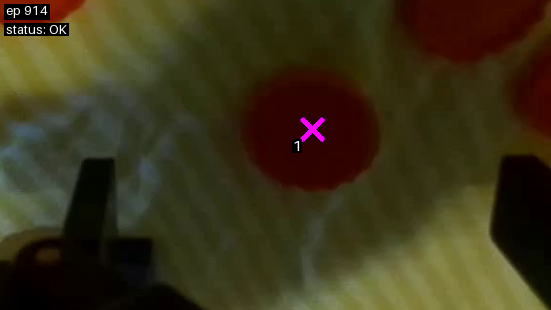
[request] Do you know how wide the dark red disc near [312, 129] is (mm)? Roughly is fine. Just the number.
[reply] 32
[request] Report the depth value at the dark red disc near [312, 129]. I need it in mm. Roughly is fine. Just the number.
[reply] 165
